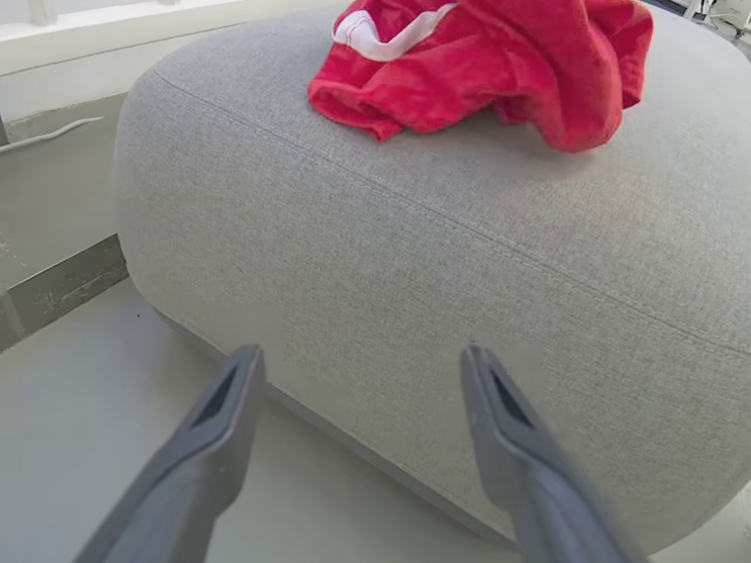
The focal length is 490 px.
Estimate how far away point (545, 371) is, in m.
0.302
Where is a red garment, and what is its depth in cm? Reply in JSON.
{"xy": [536, 49], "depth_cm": 28.7}
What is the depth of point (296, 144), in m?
0.337
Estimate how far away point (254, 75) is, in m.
0.364
